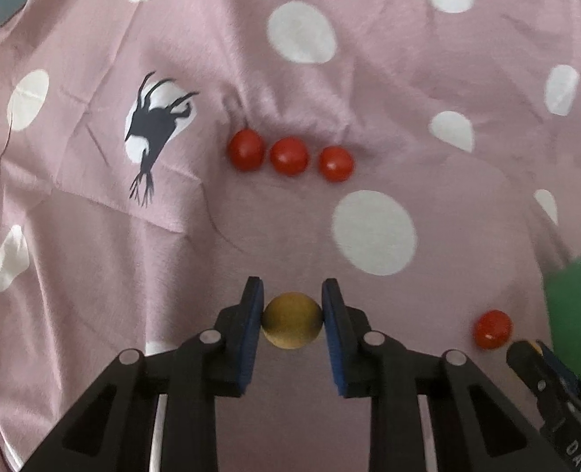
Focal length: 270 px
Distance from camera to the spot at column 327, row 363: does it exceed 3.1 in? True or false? True.
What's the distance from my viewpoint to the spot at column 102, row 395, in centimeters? 4.9 cm.
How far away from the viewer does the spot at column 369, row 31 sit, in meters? 0.194 m.
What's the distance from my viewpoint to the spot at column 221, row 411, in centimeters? 11.9 cm.
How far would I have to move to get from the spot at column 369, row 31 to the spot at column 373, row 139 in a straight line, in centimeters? 11.5 cm.
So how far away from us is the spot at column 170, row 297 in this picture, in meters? 0.118 m.
